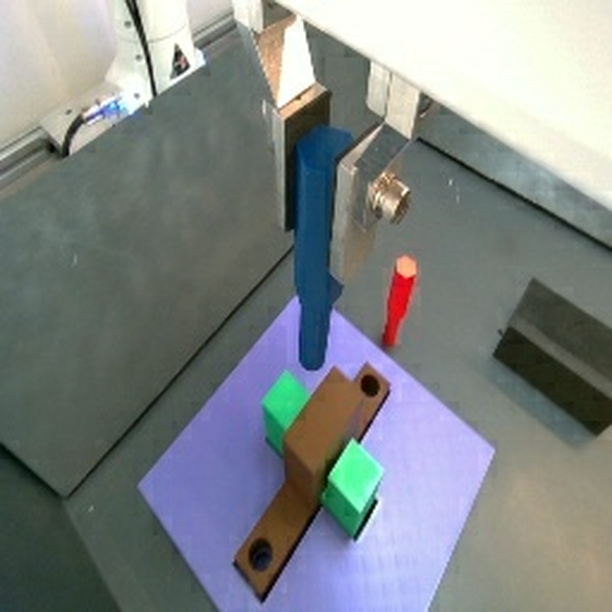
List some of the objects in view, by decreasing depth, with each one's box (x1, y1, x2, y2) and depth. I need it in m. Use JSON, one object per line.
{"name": "black rectangular block", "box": [495, 280, 612, 435], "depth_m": 0.450}
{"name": "red peg", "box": [382, 256, 418, 347], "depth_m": 0.379}
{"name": "purple square plate", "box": [139, 299, 495, 612], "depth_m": 0.327}
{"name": "green block", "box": [263, 371, 311, 454], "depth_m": 0.306}
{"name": "green block", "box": [320, 440, 385, 538], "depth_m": 0.275}
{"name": "brown plastic bracket", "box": [234, 363, 390, 600], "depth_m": 0.274}

